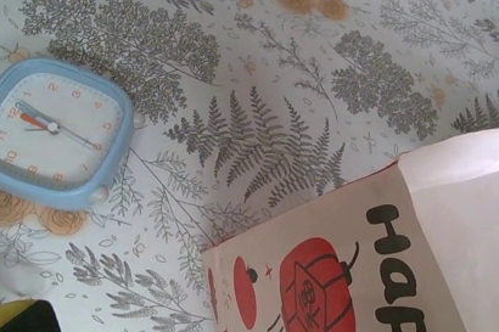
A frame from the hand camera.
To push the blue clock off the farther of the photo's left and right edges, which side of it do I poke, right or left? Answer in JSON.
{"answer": "left"}
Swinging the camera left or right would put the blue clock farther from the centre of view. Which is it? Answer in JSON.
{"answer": "right"}
